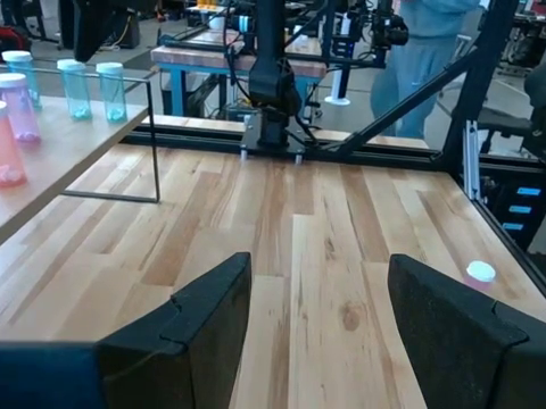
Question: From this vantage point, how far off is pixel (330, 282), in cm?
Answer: 44.3 cm.

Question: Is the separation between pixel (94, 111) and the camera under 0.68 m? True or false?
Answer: True.

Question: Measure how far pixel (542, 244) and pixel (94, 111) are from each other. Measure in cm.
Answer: 237.1 cm.

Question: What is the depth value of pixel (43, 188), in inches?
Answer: 12.0 in.

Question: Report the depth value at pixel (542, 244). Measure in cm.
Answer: 201.0 cm.

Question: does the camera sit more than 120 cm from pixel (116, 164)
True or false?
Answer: False.

